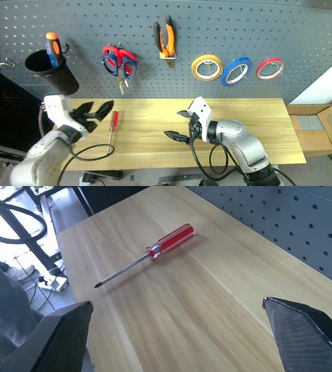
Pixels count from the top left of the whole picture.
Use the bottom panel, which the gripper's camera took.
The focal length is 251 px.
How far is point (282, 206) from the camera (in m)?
0.29
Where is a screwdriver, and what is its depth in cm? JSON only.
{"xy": [168, 241], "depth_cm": 39.3}
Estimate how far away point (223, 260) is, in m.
0.35
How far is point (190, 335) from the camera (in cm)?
29.3
